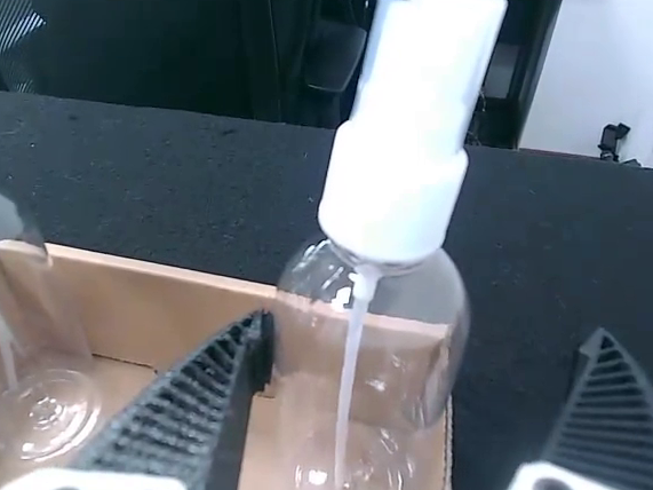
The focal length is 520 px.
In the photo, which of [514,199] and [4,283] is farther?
[514,199]

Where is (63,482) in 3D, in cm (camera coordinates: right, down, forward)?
(-3.7, 3.4, 7.4)

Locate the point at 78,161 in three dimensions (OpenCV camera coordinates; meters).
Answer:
(-0.136, -0.045, 0.282)

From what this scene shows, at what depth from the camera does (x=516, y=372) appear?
19.6 centimetres

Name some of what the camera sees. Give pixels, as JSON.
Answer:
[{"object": "capped bottle", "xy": [379, 298]}]

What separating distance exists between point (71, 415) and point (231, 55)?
1.538 feet

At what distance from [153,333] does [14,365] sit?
0.049m

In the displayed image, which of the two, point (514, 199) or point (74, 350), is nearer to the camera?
point (74, 350)

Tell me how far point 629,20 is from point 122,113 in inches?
57.94

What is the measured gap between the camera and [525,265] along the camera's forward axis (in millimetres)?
235

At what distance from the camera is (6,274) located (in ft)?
0.553

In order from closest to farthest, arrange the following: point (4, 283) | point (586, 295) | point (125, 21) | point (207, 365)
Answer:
point (207, 365) < point (4, 283) < point (586, 295) < point (125, 21)

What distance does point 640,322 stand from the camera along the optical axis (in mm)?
214

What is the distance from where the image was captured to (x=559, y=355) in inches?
7.92

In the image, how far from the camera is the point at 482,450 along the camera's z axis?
0.574ft

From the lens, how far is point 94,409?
18.0 centimetres

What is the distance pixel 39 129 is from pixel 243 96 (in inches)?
12.34

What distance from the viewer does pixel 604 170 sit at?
289 millimetres
